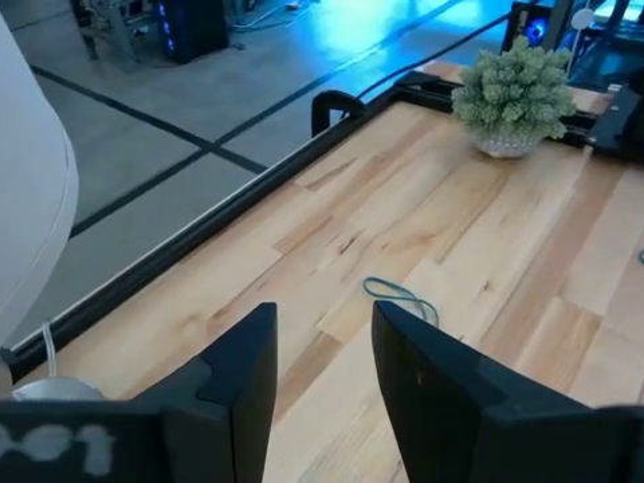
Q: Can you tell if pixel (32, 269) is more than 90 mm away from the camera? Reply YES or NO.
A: YES.
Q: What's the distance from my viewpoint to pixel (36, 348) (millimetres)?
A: 405 mm.
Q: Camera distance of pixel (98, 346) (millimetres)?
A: 426 mm.
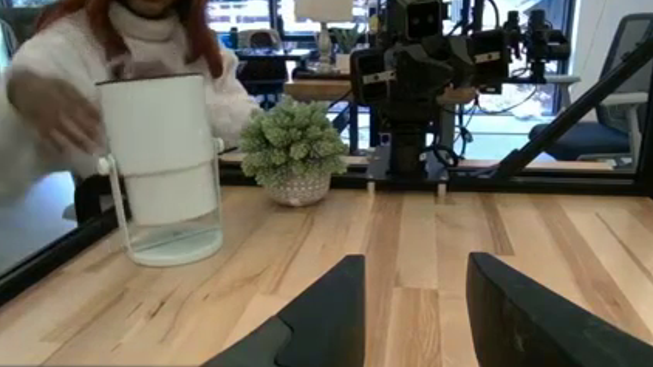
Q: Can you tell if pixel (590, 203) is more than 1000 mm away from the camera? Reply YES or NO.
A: NO.
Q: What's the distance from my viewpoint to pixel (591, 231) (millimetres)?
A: 606 mm.
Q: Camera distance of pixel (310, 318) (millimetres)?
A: 75 mm.
